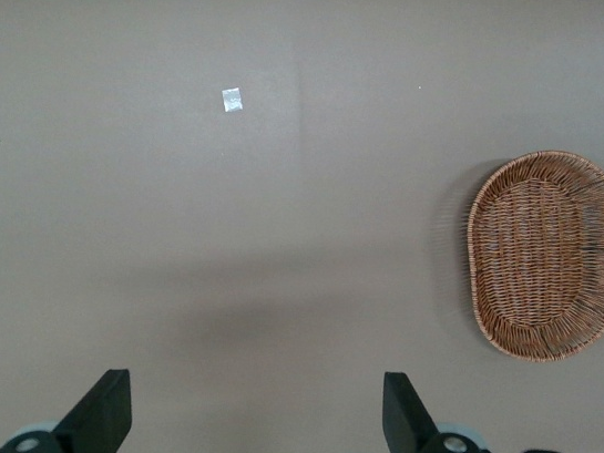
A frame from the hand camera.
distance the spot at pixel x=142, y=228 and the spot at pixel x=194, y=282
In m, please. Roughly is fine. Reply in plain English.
Straight-line distance, the spot at pixel x=142, y=228 to the spot at pixel x=194, y=282: 0.11 m.
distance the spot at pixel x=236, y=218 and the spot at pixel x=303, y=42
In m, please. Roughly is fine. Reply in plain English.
Straight-line distance, the spot at pixel x=236, y=218 to the spot at pixel x=303, y=42: 0.26 m.
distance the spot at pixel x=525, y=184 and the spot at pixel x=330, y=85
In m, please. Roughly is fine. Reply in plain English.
Straight-line distance, the spot at pixel x=525, y=184 to the spot at pixel x=330, y=85: 0.32 m.
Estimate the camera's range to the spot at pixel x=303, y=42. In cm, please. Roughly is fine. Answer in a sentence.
The camera is separated from the spot at pixel x=303, y=42 by 58 cm.
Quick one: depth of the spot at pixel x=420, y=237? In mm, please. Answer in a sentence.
The distance between the lens and the spot at pixel x=420, y=237 is 627 mm.
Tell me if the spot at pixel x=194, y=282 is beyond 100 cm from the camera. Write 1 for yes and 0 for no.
0
